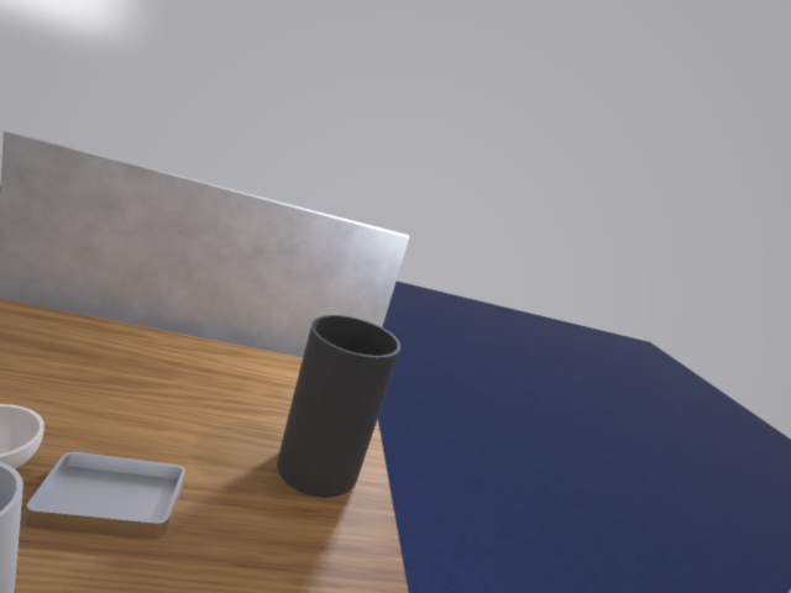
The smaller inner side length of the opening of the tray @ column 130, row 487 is 8.8 cm.
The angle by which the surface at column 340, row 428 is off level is 90 deg.
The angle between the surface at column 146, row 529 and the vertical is 1 deg.
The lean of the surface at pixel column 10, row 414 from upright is 6 deg.
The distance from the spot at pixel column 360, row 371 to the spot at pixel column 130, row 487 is 30.8 cm.
